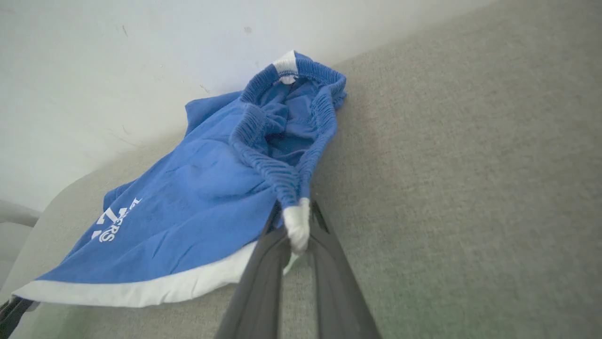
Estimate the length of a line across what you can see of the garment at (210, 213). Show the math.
True size ≈ 24.6 cm
Edges: (126, 305), (340, 73)
Apparent size = √((340 − 126)² + (305 − 73)²) = 316 px
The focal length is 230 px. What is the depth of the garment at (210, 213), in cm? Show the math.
Depth = focal length × true size / apparent size = 230 × 24.6 / 316 = 17.9 cm
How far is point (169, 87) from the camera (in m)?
0.396
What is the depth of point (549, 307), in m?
0.091
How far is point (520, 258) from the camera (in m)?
0.104
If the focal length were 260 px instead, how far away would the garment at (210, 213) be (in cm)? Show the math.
Depth = focal length × true size / apparent size = 260 × 24.6 / 316 = 20.2 cm
